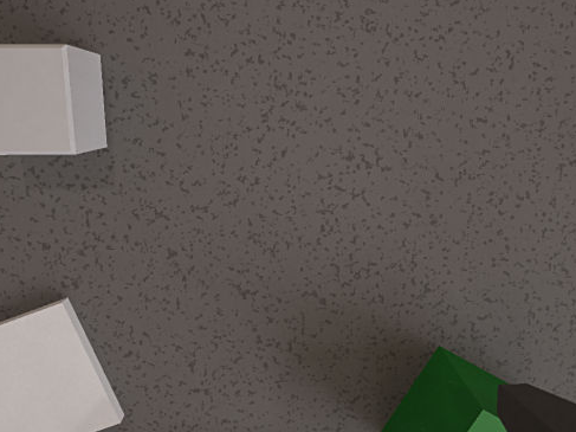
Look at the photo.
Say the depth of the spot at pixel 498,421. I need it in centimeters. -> 15.0 cm.
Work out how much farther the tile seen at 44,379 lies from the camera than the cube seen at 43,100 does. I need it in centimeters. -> 4.3 cm.
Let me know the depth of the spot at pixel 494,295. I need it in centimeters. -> 18.6 cm.
